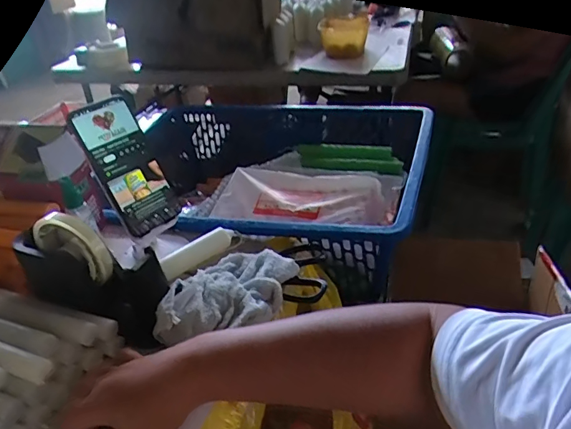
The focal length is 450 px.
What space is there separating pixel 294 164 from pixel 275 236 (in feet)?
0.876

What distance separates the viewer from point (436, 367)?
328 millimetres

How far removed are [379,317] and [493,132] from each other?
1541 millimetres

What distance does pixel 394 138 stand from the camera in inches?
34.64

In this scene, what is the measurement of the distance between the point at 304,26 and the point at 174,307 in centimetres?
143.4

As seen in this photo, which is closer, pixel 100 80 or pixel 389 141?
pixel 389 141

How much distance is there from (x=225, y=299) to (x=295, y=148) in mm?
471

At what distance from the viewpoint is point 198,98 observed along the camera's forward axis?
8.663 ft

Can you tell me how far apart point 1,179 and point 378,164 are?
2.024ft

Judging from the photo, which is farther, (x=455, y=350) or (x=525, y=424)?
(x=455, y=350)

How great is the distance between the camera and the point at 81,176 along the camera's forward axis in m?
0.648

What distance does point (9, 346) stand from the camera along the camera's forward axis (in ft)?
1.422

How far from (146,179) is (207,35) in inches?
41.62

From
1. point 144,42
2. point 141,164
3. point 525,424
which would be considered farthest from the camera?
point 144,42

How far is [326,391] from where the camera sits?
362 mm

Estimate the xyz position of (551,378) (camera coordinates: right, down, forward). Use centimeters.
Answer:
(14.6, 9.0, 24.9)

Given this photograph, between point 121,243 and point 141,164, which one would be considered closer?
point 141,164

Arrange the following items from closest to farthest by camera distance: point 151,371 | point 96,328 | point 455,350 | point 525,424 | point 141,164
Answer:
point 525,424, point 455,350, point 151,371, point 96,328, point 141,164

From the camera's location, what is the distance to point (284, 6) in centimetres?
170.7

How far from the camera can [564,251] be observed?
129.4 cm

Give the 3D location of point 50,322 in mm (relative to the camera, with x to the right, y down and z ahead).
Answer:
(-240, 110, 464)

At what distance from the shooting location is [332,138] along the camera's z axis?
0.964m

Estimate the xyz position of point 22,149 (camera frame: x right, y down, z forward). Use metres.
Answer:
(-0.369, -0.090, 0.636)
